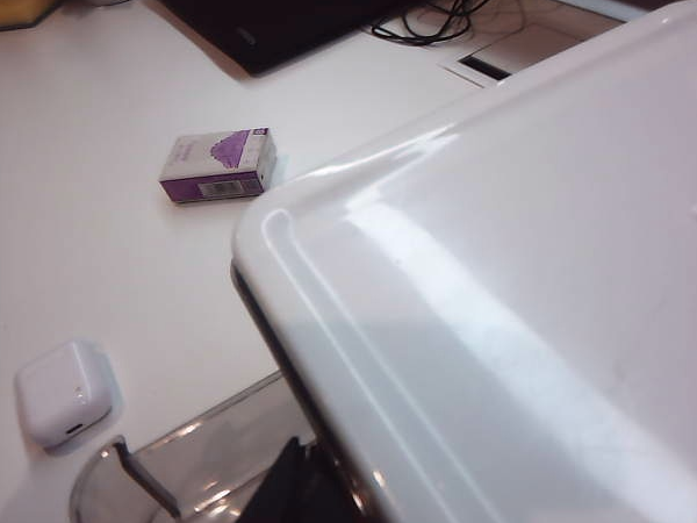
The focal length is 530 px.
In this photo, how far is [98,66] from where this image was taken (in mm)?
626

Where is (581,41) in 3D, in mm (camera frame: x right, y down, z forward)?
(210, -198, 472)

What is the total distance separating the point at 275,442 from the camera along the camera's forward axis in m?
0.265

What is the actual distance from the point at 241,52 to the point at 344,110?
0.156 meters

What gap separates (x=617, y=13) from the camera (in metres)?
0.487

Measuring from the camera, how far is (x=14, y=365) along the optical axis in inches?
13.02

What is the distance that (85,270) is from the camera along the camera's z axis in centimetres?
38.0

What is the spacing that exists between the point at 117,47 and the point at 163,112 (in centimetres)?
20.6

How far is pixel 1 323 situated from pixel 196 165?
0.167m

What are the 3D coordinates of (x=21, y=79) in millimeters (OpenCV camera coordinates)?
(-393, -219, 642)

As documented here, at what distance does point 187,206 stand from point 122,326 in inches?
4.42

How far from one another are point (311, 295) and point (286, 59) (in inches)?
19.25

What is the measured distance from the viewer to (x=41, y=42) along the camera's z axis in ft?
2.354

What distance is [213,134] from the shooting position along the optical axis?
16.50 inches

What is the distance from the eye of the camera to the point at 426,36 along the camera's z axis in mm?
526

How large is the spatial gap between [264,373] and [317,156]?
0.198 meters

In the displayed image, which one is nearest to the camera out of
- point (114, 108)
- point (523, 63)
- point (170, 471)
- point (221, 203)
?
point (170, 471)

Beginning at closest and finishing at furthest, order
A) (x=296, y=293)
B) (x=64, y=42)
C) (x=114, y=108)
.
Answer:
(x=296, y=293)
(x=114, y=108)
(x=64, y=42)

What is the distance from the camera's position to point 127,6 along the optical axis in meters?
0.754

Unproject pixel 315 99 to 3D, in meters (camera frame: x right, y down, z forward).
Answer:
(-0.030, -0.149, 0.486)

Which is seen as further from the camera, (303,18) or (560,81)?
(303,18)

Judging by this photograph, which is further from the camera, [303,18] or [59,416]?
[303,18]

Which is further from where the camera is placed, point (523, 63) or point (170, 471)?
point (523, 63)
